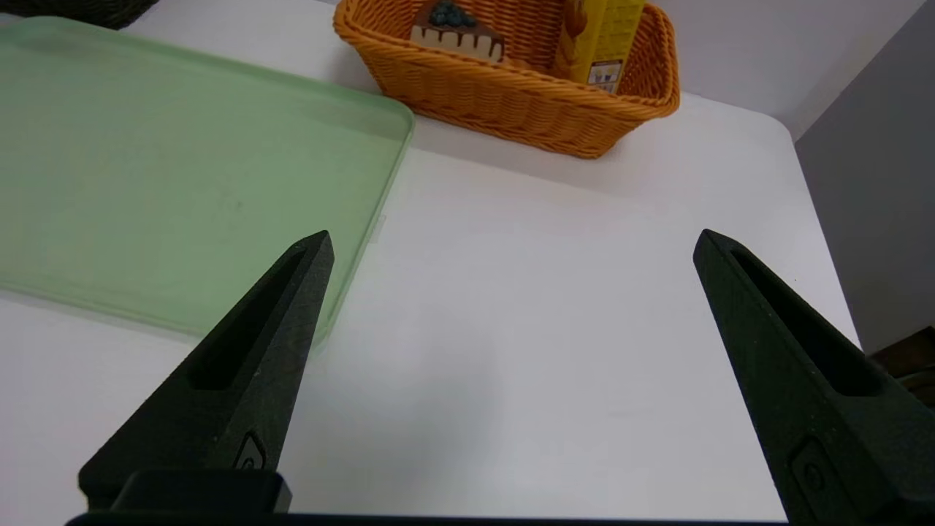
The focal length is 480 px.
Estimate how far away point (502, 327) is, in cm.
33.9
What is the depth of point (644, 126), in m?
0.510
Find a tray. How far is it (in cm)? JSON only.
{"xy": [186, 155], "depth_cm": 38.5}
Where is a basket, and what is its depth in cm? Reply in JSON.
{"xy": [540, 110], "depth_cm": 40.8}
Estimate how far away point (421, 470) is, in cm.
27.6
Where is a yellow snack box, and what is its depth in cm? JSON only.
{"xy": [589, 35], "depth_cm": 42.1}
